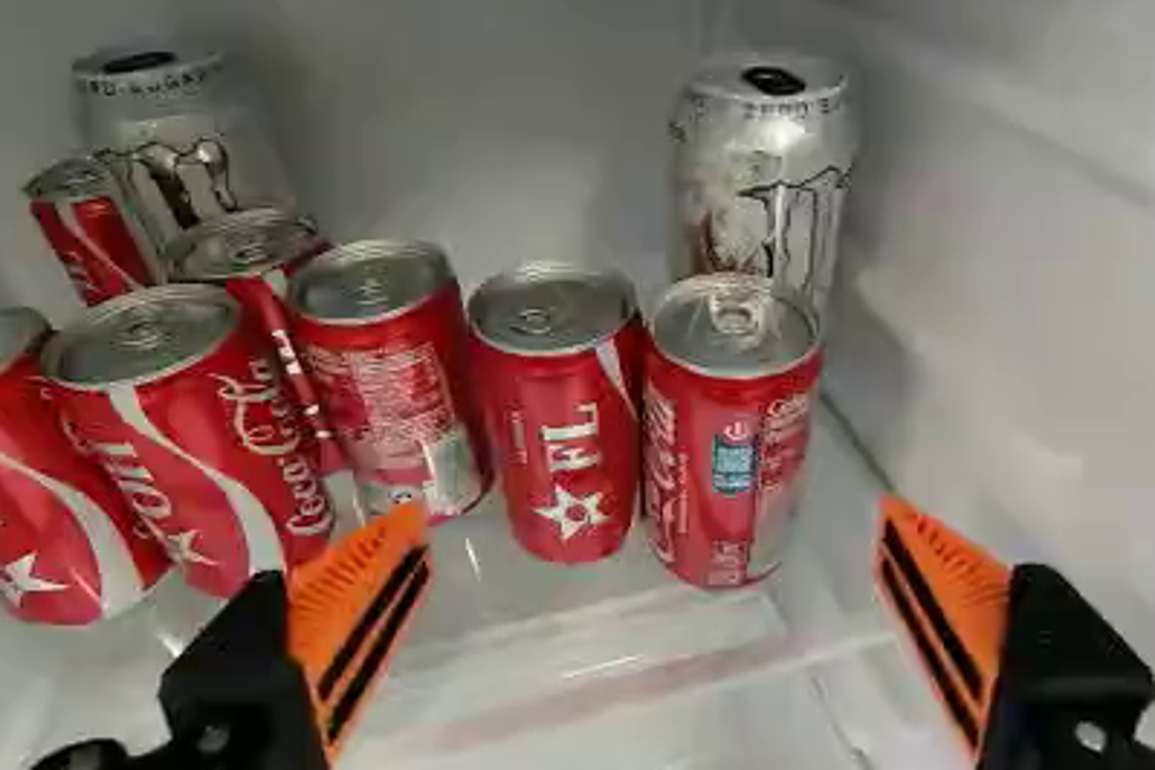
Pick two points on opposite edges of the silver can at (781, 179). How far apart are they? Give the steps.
True span ~ 6.0 cm
Endpoints: (672, 161), (846, 190)
Span in the image = sqrt((846 - 672)**2 + (190 - 161)**2) = 176 px
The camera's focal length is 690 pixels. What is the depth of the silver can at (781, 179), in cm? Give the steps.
Depth = focal length * true span / span in the image = 690 * 6.0 / 176 = 23.5 cm
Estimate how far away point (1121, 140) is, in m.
0.160
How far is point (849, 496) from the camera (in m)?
0.289
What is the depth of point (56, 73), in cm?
30.8
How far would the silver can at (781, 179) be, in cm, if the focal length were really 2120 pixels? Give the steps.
Depth = focal length * true span / span in the image = 2120 * 6.0 / 176 = 72.3 cm
